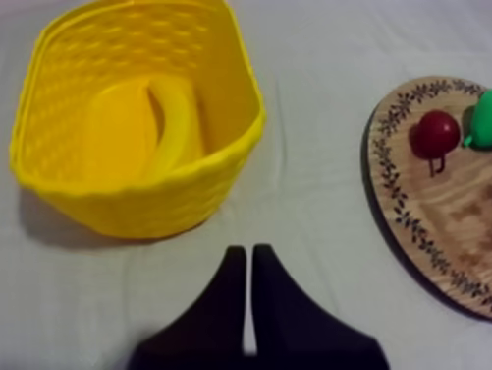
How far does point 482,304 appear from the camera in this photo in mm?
304

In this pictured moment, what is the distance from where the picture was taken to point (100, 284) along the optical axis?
316 millimetres

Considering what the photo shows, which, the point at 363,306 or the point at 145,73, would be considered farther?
the point at 145,73

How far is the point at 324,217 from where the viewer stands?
0.363 metres

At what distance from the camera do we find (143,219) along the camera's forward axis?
27.9cm

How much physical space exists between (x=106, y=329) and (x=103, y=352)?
0.067 feet

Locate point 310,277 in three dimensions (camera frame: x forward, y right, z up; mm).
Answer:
(330, 58, -83)

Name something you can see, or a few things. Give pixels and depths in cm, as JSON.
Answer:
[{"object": "banana", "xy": [175, 119], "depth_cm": 39.3}, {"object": "yellow basket", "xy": [135, 202], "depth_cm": 24.9}]

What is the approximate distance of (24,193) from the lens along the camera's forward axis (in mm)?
359

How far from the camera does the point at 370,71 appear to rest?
1.561 feet

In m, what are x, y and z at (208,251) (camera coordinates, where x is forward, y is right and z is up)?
(0.340, -0.034, -0.060)

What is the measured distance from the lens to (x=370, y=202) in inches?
14.67

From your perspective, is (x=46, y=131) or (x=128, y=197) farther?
(x=46, y=131)

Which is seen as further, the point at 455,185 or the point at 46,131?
the point at 455,185

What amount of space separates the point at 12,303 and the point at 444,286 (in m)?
0.409

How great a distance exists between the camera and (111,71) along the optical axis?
15.97 inches

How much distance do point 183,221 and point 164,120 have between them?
133 mm

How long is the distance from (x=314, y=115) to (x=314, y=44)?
13.2 centimetres
